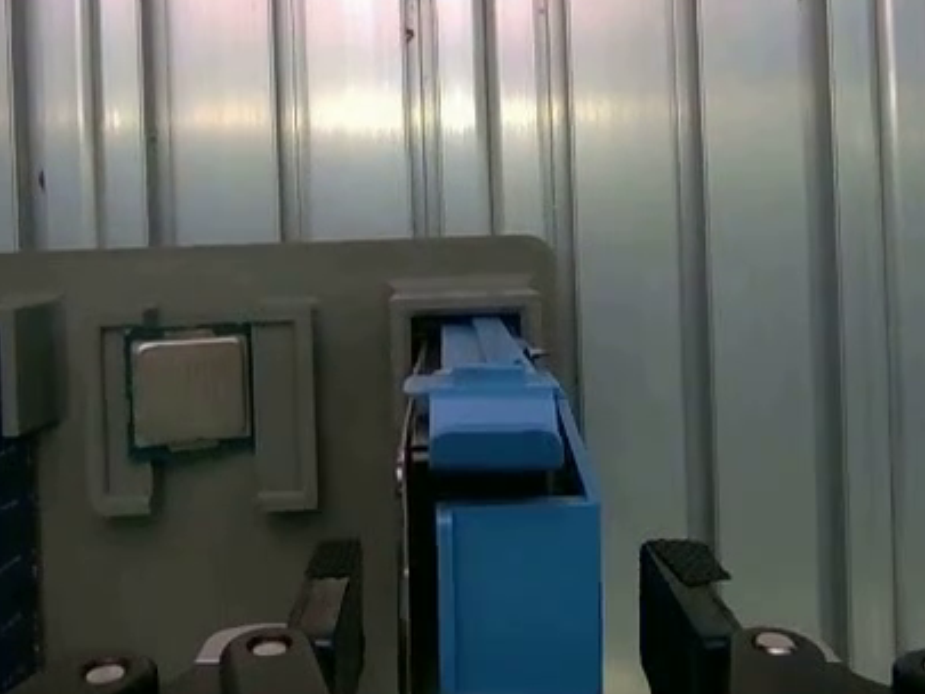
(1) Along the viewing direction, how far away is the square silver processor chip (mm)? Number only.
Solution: 256
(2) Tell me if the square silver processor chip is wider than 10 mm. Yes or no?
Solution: yes
